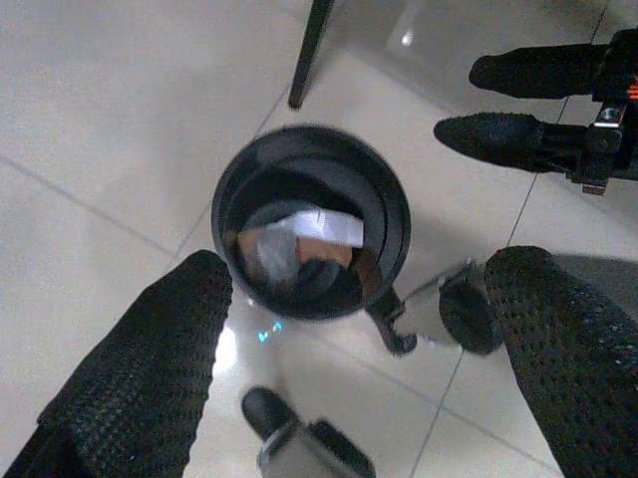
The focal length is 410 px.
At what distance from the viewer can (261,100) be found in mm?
740

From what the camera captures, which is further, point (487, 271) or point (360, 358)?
point (360, 358)

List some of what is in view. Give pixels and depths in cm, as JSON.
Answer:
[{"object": "bin", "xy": [225, 205], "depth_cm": 51.7}]

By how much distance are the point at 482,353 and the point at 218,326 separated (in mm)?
369

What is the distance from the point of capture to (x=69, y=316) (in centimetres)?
62.6

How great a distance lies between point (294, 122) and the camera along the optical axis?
2.456 feet

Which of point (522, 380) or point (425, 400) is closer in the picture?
point (522, 380)

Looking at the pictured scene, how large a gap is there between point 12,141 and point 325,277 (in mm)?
553

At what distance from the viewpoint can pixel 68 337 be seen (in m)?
0.62

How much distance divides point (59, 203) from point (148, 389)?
719mm

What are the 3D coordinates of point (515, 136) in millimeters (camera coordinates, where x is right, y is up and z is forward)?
(107, 56, 221)

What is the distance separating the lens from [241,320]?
66.9 cm

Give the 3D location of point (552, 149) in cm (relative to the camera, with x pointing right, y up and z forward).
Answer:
(12.3, 4.8, 21.4)

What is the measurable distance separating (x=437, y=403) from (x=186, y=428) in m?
0.73

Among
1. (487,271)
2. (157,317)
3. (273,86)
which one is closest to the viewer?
(157,317)

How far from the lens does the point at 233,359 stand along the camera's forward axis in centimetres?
65.4

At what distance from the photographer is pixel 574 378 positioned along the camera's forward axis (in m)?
0.07

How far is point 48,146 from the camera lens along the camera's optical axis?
663 mm
